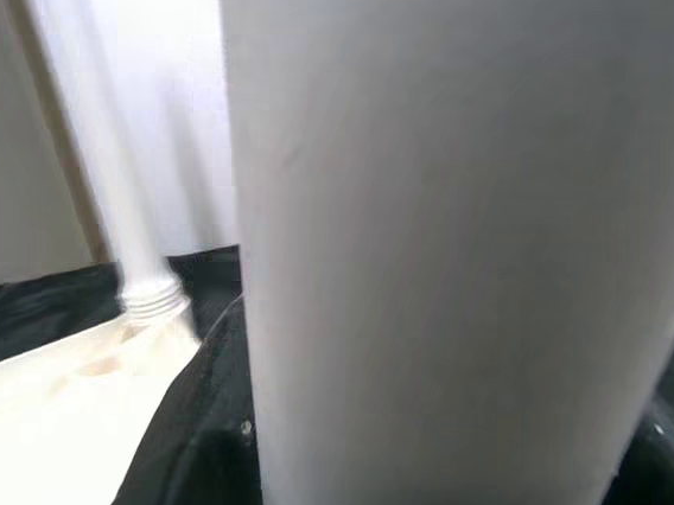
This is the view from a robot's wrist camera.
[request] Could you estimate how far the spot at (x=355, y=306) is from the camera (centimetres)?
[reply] The spot at (x=355, y=306) has a depth from the camera of 5 cm.
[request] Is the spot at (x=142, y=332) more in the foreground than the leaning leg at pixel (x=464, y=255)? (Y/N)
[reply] N.
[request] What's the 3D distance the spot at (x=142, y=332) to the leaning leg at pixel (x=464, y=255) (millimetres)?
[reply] Taking depth into account, the spot at (x=142, y=332) and the leaning leg at pixel (x=464, y=255) are 419 mm apart.
